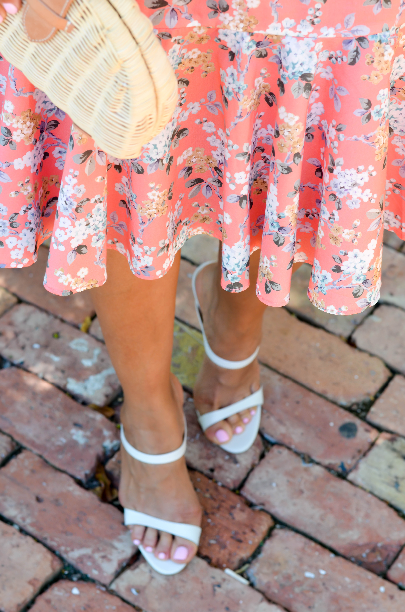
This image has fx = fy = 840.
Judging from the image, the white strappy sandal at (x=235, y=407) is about 23 cm long.
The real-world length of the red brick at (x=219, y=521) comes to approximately 19 cm.
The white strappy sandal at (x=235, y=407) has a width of 8 cm.
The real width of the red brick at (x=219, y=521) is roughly 8 cm.
